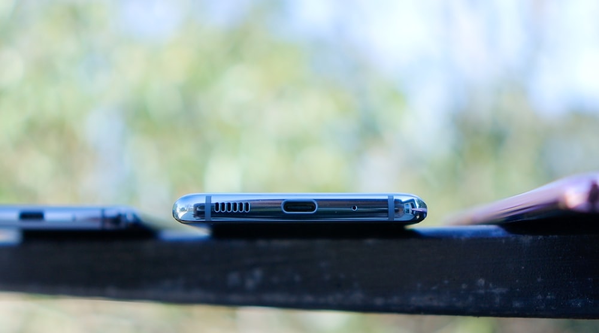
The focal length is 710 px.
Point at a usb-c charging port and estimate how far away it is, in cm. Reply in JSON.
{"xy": [299, 206], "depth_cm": 19.5}
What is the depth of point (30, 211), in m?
0.233
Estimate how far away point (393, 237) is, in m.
0.218
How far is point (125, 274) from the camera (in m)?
0.246
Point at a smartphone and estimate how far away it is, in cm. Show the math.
Pixel: (298, 209)
Endpoints: (172, 209), (426, 207)
Span in pixels = sqrt((426 - 172)^2 + (209 - 207)^2) = 254 px
True span ≈ 6.9 cm
Distance = focal length * true span / span in pixels = 710 * 6.9 / 254 = 19.3 cm
